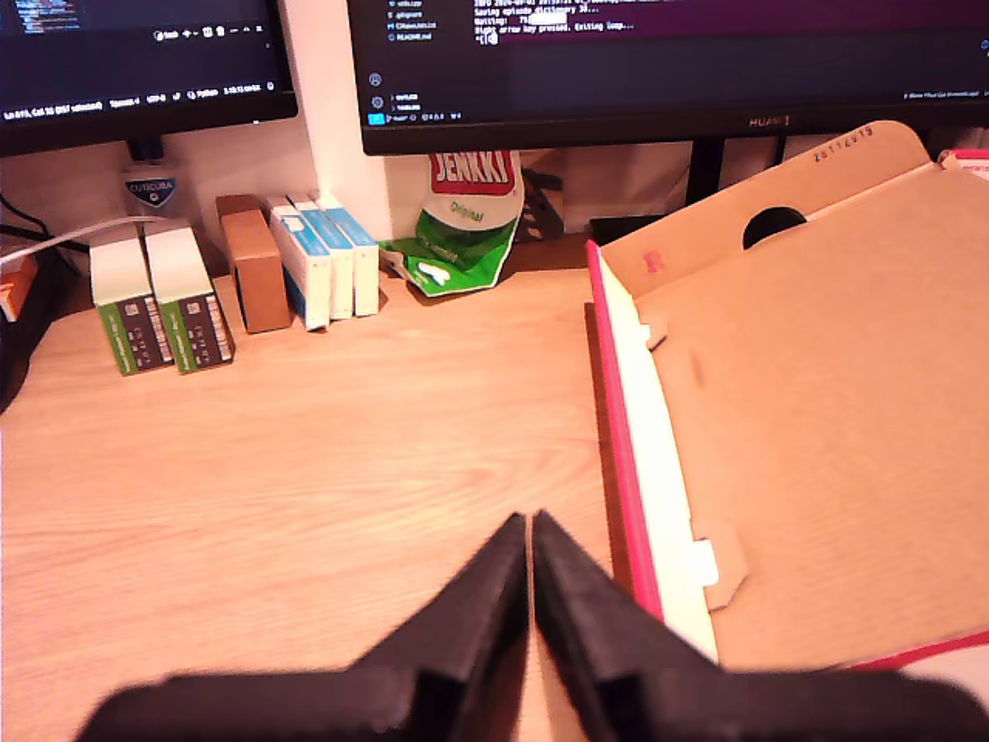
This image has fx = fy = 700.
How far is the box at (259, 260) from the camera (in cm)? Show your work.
True size ≈ 3.1 cm
Edge pixels: (231, 268), (279, 255)
Apparent size = sqrt((279 - 231)^2 + (268 - 255)^2) = 50 px
Distance = focal length * true size / apparent size = 700 * 3.1 / 50 = 43.4 cm
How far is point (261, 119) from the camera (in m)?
0.494
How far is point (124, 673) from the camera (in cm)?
25.2
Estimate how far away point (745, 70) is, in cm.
46.1
